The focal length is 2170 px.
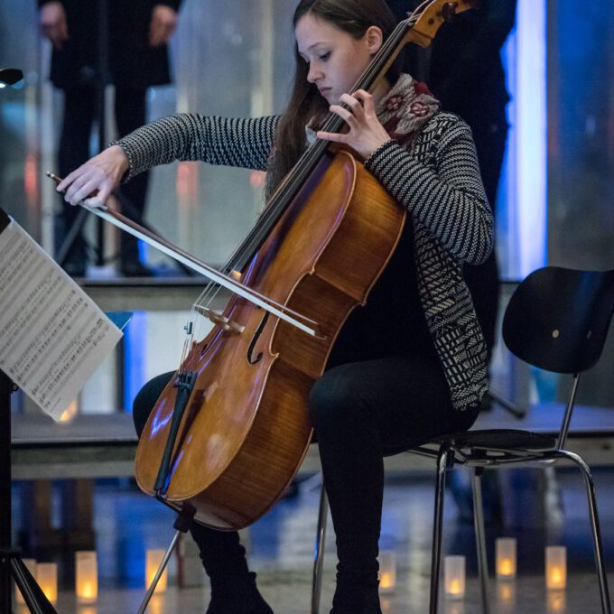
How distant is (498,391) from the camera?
643 centimetres

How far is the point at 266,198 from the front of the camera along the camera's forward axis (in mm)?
3529

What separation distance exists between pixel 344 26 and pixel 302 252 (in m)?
0.45

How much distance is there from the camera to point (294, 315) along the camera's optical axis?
2941 mm

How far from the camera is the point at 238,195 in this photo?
10.3 meters

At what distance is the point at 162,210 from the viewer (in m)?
10.3

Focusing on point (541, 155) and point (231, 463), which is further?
point (541, 155)

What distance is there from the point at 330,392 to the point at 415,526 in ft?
10.6

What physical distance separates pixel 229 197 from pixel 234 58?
2.15ft

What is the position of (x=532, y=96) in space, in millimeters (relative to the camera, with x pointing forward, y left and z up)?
(8414, -872, 816)

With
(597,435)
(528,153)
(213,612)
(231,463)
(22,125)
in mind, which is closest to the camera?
(231,463)

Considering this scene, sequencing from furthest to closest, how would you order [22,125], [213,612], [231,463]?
[22,125], [213,612], [231,463]

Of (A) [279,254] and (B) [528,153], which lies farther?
(B) [528,153]

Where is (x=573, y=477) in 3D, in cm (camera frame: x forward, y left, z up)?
(805, -99, -63)

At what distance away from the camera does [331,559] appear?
5215mm

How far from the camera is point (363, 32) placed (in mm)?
3344

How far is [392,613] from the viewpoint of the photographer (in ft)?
13.7

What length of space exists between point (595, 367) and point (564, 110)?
1047 mm

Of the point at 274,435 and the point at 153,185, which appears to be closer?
the point at 274,435

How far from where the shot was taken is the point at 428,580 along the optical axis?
475 cm

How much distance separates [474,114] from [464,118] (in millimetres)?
75

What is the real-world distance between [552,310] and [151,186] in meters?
6.55

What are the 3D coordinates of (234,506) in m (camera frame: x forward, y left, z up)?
(2.88, 0.10, -0.26)
